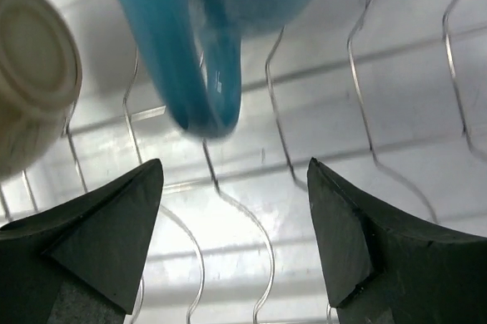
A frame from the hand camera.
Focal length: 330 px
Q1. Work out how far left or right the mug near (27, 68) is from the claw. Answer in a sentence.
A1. To line the gripper up with the mug near (27, 68), it needs to move 80mm left.

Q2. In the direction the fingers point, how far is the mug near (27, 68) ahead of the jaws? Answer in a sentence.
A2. Moving straight along its axis, the tool tip reaches the level of the mug near (27, 68) after 17mm.

